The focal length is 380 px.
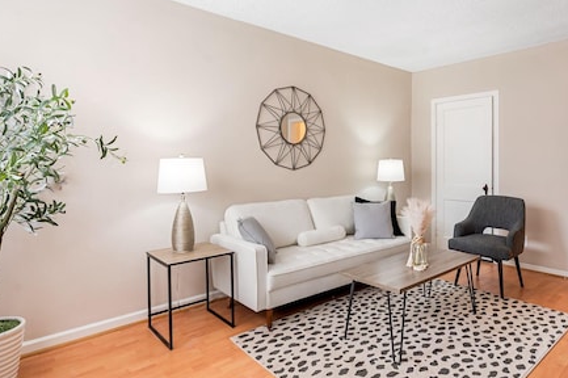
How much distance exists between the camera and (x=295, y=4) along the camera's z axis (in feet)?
10.4

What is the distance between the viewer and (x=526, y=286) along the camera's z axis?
3413mm

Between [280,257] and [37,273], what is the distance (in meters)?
1.63

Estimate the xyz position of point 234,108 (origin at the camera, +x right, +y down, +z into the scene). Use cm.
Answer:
(-43, -74, 360)

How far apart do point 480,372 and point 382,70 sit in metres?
3.77

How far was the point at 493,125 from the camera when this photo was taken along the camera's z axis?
418 centimetres

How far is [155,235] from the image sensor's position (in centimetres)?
321

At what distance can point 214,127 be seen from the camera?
349 cm

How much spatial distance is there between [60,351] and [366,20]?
11.5 ft

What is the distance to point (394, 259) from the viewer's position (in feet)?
9.69

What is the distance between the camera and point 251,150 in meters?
3.72

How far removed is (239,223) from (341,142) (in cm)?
184

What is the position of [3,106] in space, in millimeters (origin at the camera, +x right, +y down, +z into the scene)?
(-1455, -431, 2250)

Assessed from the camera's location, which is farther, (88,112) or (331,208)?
(331,208)

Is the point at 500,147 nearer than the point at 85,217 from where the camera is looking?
No

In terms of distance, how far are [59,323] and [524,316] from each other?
342cm

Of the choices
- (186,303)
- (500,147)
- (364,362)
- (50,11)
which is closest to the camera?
(364,362)

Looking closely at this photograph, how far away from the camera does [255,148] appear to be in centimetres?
375

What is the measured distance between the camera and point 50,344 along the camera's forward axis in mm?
2811

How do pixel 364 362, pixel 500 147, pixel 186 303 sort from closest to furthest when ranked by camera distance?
pixel 364 362 < pixel 186 303 < pixel 500 147

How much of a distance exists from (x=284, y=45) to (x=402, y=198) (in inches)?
101

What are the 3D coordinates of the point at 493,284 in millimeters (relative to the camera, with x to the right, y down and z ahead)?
(2105, 953, 3514)

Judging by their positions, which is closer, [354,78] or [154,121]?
[154,121]
